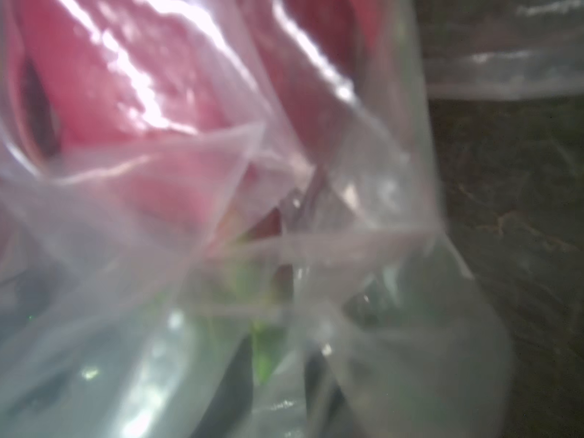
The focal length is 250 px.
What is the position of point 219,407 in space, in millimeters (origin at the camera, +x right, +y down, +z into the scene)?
(-19, 46, 64)

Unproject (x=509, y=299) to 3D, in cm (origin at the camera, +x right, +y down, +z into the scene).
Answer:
(7.9, 2.8, 9.5)

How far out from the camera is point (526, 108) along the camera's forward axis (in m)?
0.094

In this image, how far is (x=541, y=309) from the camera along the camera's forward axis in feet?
0.297

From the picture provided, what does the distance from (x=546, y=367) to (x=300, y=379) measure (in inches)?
3.29

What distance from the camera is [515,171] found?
9.6cm

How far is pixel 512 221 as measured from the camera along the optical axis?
95 millimetres

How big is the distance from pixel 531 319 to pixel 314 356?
0.078 m

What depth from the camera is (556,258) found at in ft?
0.293

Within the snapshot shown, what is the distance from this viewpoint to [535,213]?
9.2cm

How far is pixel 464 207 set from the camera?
0.103 meters

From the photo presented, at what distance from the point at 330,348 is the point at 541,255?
0.080 m

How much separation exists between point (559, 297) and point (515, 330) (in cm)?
1.7

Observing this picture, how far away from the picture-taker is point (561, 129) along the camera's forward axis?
90mm

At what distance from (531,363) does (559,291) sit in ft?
0.082

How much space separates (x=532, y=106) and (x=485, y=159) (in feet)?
0.069

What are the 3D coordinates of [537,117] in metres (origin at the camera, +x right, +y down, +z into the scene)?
(0.088, -0.034, 0.093)

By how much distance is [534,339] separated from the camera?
0.091 m
